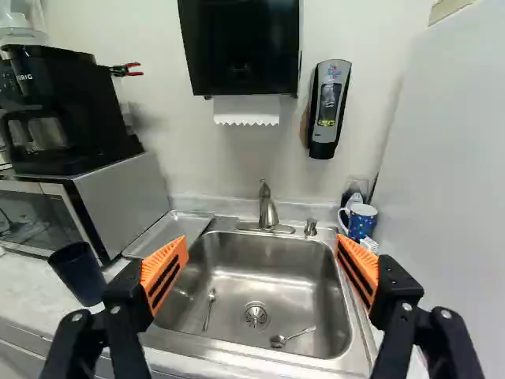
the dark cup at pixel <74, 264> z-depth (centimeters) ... 43.7
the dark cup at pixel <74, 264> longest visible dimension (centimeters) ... 17.6
